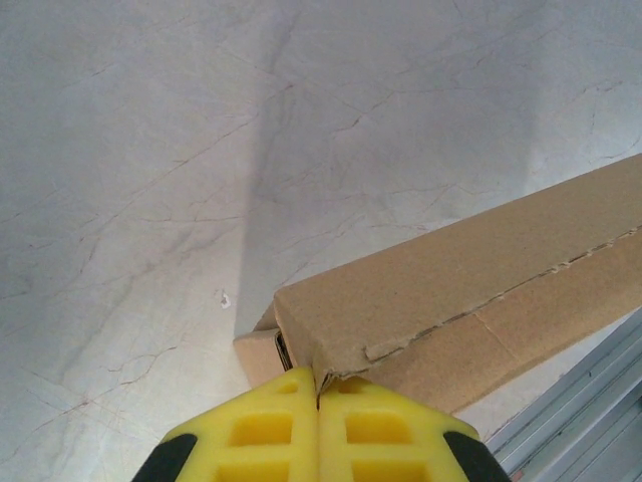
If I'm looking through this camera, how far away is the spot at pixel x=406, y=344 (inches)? 3.3 in.
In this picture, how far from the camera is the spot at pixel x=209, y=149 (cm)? 25.7 cm.
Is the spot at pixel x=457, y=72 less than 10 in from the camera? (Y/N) N.
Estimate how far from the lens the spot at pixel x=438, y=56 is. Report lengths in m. 0.329 m.
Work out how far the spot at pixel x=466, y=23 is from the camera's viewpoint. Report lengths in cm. 34.7 cm.
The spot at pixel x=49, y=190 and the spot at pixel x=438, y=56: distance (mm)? 305 mm.
